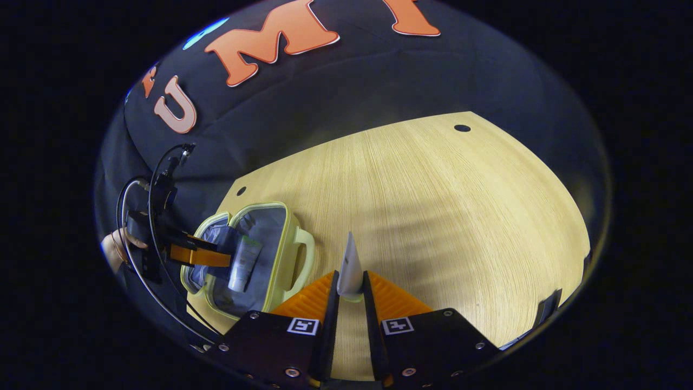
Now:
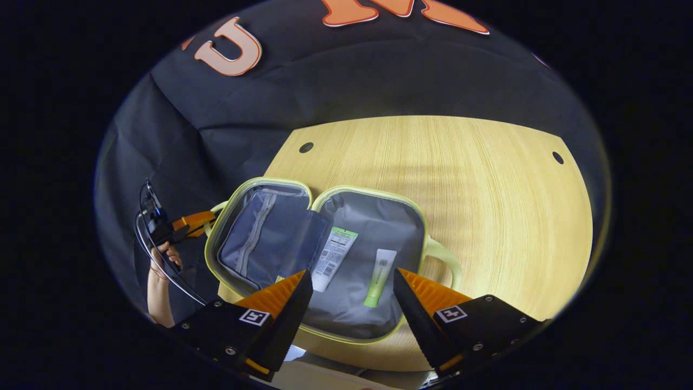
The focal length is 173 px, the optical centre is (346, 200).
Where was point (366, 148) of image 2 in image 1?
[277, 180]
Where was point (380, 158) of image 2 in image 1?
[286, 185]
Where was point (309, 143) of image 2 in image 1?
[244, 187]
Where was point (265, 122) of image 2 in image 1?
[211, 172]
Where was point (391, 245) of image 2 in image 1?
hidden
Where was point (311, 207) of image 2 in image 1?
[231, 226]
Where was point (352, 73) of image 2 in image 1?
[256, 123]
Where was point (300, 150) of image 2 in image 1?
[237, 194]
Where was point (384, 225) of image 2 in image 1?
[279, 230]
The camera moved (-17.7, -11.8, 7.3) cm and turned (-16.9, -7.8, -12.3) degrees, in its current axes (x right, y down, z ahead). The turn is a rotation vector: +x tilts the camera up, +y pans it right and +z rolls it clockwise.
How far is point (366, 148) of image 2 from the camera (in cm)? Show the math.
In image 1: (277, 180)
Lens distortion: too large to triangulate
Depth ≈ 45.9 cm
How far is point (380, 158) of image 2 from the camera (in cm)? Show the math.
In image 1: (286, 185)
Lens distortion: too large to triangulate
Depth ≈ 42.5 cm
